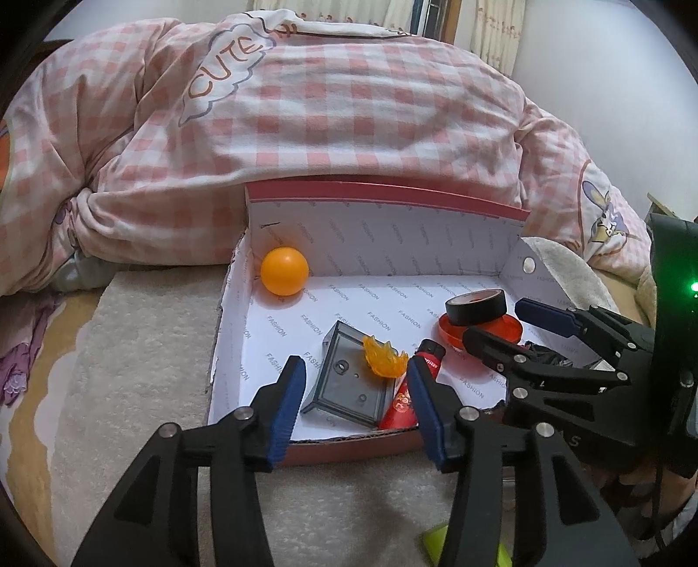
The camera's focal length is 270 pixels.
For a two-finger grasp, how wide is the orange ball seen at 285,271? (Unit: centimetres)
3.9
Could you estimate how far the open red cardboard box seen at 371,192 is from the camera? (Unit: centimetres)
19.7
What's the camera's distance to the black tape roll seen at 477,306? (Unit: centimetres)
17.3
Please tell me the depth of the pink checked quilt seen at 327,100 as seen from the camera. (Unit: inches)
6.8
